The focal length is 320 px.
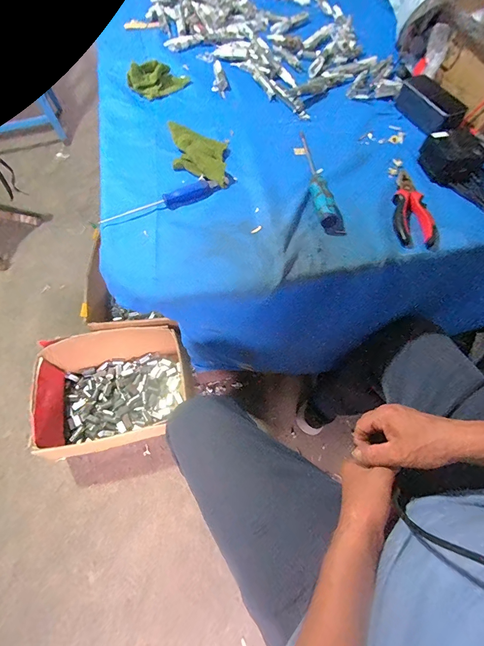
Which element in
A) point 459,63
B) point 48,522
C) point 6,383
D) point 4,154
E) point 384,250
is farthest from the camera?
point 4,154

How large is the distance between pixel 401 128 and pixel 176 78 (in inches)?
18.27

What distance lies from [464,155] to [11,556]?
1286mm

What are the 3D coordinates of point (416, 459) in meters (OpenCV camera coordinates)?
(0.188, 0.148, 0.344)

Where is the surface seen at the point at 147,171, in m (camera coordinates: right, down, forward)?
(-0.160, -0.256, 0.539)

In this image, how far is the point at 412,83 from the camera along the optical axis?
598 mm

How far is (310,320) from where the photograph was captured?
2.294 feet

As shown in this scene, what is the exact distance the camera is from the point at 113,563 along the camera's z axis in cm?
79.4

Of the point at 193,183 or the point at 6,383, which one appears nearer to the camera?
the point at 193,183

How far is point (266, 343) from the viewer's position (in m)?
0.713

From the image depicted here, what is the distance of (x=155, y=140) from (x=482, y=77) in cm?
58.0

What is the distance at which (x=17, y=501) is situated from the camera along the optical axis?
2.769 ft

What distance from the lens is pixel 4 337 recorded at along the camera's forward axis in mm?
1087

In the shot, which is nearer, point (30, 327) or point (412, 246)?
point (412, 246)

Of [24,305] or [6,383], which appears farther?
[24,305]

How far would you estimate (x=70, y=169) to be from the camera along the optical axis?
152.7cm

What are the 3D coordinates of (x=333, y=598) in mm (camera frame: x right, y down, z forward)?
(86, 259, 300)

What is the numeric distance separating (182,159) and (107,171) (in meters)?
0.128

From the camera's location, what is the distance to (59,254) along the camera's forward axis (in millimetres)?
1229

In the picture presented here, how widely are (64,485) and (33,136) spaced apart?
1451 mm

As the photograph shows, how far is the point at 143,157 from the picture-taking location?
556 mm

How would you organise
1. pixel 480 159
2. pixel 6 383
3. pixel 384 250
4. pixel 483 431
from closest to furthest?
pixel 483 431
pixel 384 250
pixel 480 159
pixel 6 383

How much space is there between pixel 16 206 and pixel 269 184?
125.4 cm
